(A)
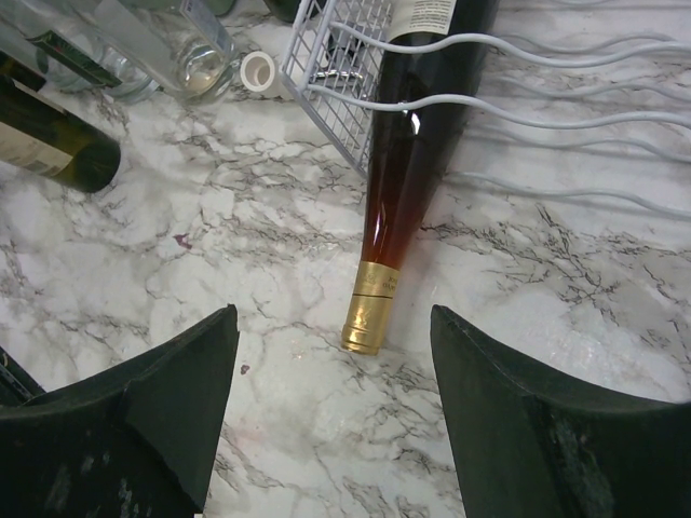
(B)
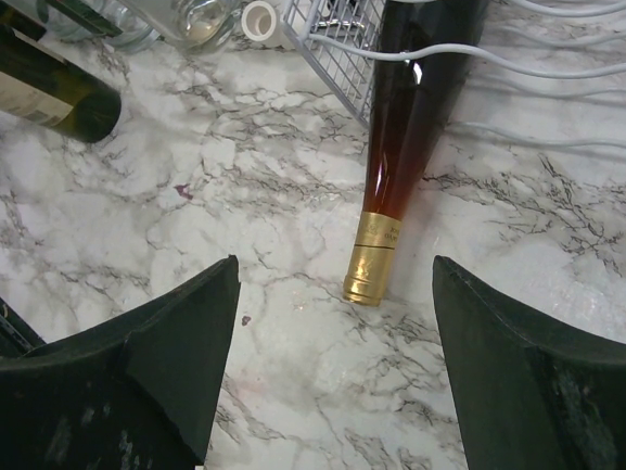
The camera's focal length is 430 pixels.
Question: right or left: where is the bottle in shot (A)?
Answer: Left

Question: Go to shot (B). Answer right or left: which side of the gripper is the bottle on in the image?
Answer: Left

